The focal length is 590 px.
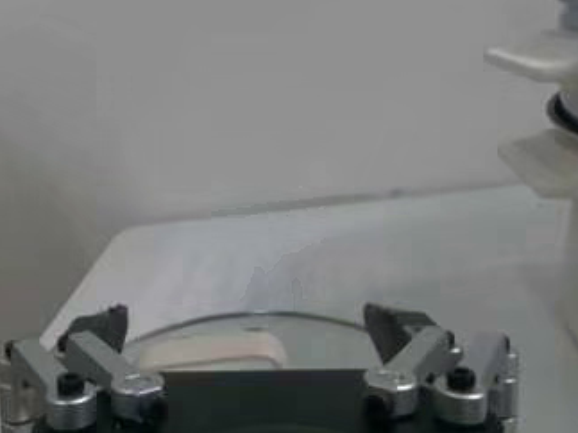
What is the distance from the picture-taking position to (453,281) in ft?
1.609

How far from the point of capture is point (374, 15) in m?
0.622

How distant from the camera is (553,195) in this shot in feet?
1.039

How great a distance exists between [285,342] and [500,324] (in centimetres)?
14.8

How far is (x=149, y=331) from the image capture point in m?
0.456

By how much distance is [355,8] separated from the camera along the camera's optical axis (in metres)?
0.619

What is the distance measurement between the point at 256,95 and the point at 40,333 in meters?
0.430

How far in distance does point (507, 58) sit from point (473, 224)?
29.5 centimetres

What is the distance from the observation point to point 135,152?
678 millimetres

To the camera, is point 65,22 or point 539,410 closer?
point 539,410

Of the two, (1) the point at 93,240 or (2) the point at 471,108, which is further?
(1) the point at 93,240

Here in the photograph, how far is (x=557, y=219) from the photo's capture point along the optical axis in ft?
1.894

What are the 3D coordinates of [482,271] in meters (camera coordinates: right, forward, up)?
(0.154, 0.502, -0.043)

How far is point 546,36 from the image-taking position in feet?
1.068

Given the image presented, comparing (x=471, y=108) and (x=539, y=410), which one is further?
(x=471, y=108)

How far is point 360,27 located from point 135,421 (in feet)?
1.791

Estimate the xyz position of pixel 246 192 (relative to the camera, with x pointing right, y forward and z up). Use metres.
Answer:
(-0.052, 0.691, 0.029)
